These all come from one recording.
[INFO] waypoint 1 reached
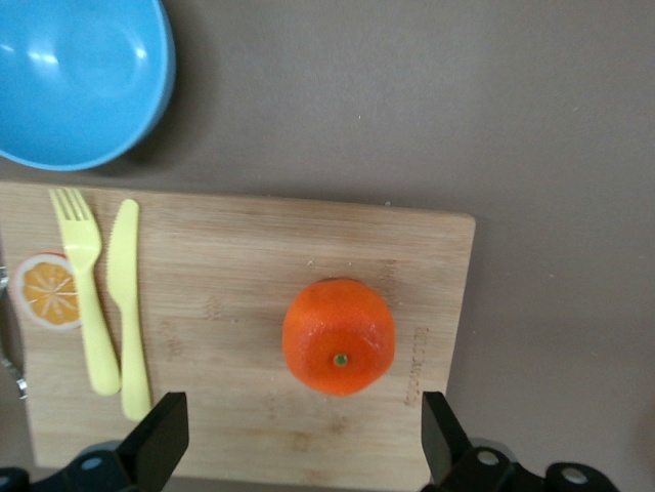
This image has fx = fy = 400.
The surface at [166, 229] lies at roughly 10.8 inches from the camera.
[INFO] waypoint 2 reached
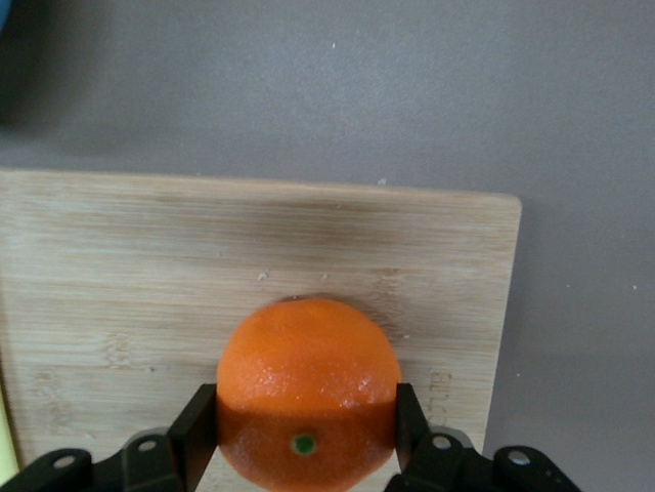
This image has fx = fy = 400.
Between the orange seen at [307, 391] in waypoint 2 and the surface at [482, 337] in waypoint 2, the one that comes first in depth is the orange seen at [307, 391] in waypoint 2.
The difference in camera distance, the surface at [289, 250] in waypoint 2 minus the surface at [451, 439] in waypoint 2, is 2.5 inches.
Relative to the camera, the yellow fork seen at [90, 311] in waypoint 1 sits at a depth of 11.1 inches.
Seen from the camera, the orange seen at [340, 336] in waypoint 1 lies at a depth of 9.1 inches.
